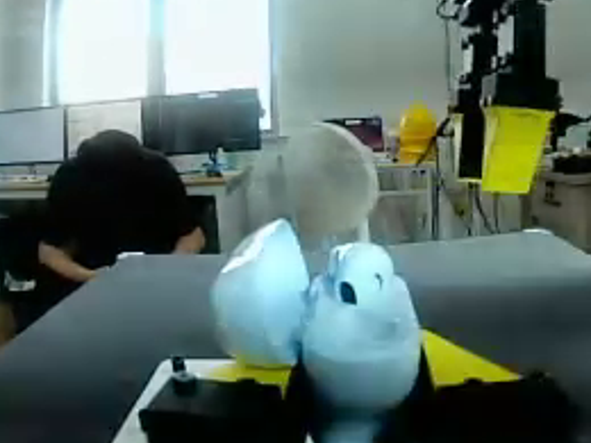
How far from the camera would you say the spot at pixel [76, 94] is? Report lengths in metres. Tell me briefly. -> About 2.89m from the camera.
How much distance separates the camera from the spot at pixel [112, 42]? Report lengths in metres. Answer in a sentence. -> It's about 2.83m away.
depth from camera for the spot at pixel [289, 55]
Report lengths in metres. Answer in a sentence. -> I'd estimate 2.73m.
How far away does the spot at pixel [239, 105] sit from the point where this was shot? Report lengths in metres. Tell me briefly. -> Approximately 2.46m.
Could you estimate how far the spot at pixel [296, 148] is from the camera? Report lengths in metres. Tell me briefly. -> Approximately 1.47m.
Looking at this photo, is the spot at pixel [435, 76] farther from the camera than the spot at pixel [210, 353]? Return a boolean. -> true
